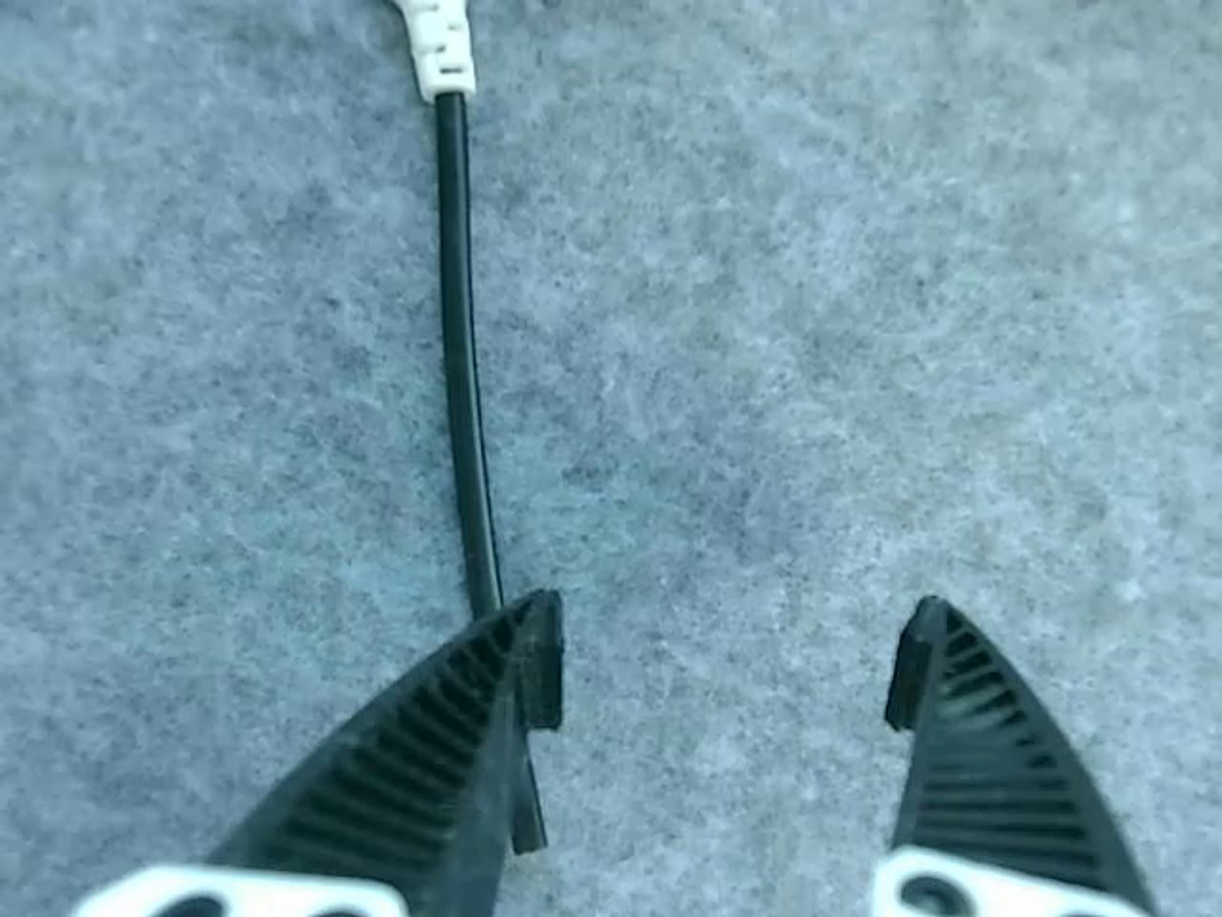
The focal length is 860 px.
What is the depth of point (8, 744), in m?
0.142
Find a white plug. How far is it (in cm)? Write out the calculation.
Location: (442, 48)
Edge pixels: (411, 51), (470, 45)
Apparent size = sqrt((470 - 411)^2 + (51 - 45)^2) = 59 px
Real size: about 1.1 cm
Depth = focal length * real size / apparent size = 860 * 1.1 / 59 = 16.0 cm
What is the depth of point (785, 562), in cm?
15.1
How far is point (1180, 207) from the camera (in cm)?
16.2
